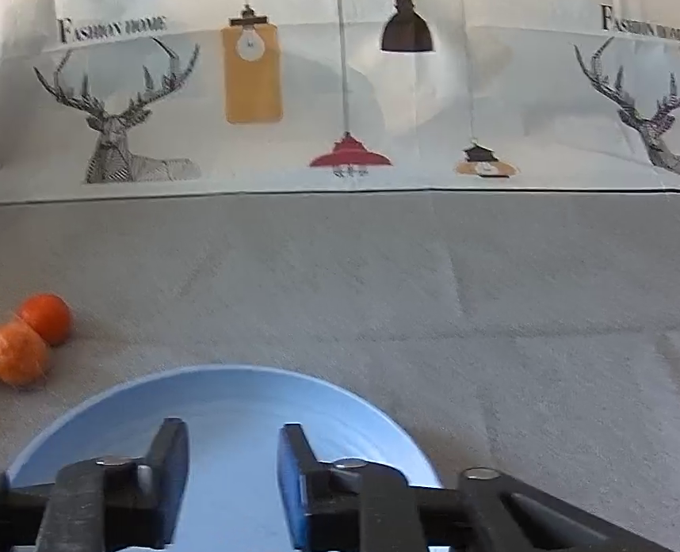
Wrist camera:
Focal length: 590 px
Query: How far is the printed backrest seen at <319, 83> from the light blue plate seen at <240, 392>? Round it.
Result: Around 40 centimetres, point to point.
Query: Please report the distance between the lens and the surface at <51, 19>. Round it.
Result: It's roughly 57 centimetres from the lens.
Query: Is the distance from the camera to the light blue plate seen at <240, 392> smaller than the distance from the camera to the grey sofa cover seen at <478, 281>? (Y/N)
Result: Y.
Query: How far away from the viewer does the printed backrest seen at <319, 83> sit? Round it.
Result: Roughly 60 centimetres from the viewpoint.
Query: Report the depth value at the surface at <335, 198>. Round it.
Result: The depth is 53 centimetres.
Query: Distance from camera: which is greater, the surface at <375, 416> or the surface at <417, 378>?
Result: The surface at <417, 378> lies farther out.
